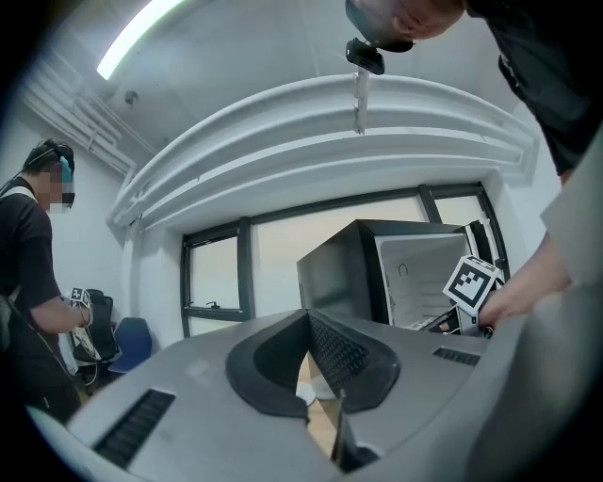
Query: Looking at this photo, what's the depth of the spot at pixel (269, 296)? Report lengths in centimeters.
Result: approximately 112.9 cm
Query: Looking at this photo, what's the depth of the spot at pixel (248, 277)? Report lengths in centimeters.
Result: approximately 114.8 cm
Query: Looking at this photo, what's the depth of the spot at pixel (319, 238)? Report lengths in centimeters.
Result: approximately 116.2 cm
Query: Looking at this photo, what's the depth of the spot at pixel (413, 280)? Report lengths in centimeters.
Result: approximately 41.3 cm
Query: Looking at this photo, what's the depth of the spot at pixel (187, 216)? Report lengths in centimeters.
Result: approximately 115.0 cm
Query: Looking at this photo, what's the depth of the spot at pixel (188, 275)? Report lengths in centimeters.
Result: approximately 132.3 cm
